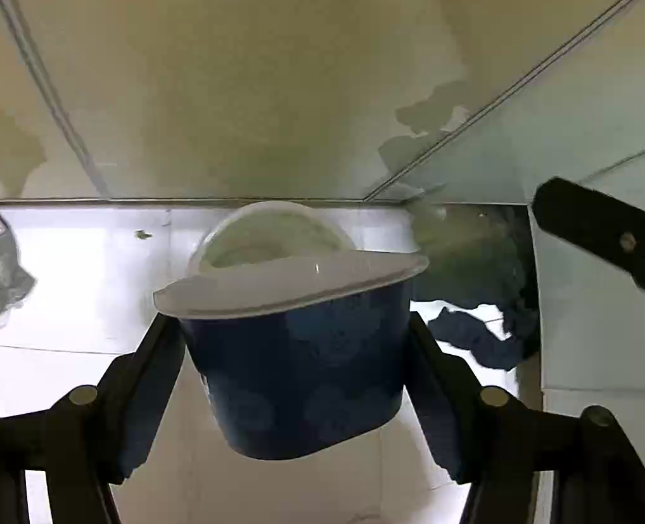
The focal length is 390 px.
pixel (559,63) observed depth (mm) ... 215
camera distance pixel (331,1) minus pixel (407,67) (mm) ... -64
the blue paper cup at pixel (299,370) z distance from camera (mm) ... 89
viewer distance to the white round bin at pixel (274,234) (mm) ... 417
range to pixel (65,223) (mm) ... 440
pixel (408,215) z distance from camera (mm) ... 613
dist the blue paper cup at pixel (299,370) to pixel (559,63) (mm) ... 272
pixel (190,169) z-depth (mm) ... 373
